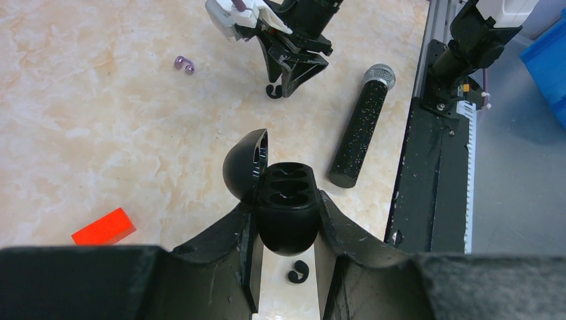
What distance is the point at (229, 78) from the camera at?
Approximately 44.2 cm.
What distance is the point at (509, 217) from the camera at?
Approximately 45.8 cm.
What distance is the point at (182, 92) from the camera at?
Approximately 41.1 cm.
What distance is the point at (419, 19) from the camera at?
Approximately 64.2 cm.
